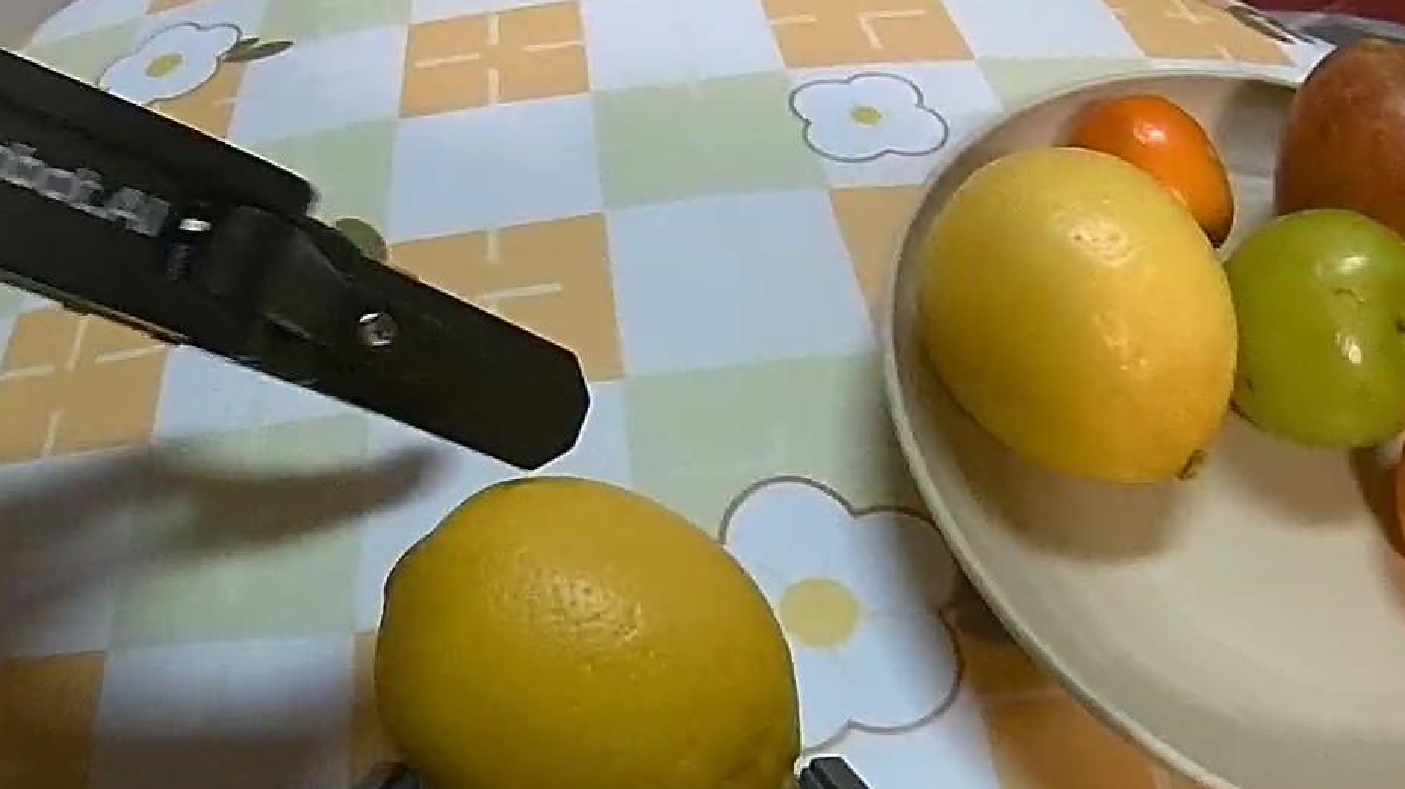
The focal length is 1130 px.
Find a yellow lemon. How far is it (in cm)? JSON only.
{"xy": [581, 668], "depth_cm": 13.1}
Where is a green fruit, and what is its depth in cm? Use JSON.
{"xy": [1337, 307], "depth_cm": 16.7}
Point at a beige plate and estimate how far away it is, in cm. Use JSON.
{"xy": [1236, 614], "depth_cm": 18.1}
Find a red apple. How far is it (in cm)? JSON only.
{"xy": [1387, 136], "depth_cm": 17.6}
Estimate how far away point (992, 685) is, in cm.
18.6
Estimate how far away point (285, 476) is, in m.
0.23
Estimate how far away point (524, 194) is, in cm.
27.6
